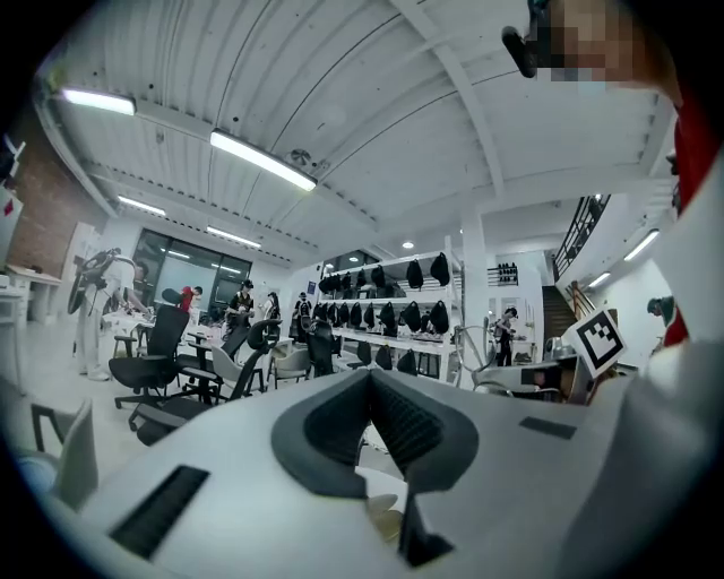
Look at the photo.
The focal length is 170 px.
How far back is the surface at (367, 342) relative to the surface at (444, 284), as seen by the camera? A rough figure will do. 0.4 m
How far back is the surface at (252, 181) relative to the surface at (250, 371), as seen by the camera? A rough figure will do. 1.4 m
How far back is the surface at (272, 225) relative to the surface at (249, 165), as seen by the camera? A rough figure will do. 1.5 m
